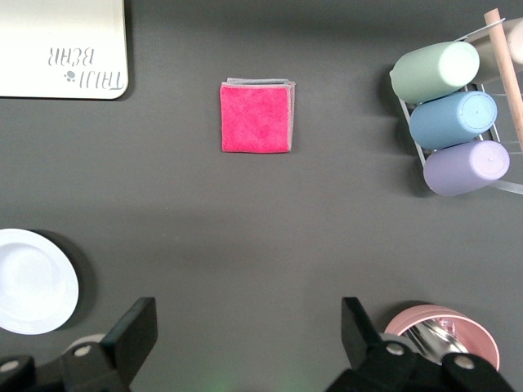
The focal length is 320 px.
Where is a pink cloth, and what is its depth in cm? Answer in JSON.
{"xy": [255, 117], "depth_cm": 54.1}
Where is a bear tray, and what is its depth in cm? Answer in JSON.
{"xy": [61, 49], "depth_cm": 54.8}
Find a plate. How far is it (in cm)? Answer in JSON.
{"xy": [33, 282], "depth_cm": 63.3}
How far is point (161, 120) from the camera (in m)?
0.565
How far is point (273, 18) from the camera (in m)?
0.523
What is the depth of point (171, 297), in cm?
63.6
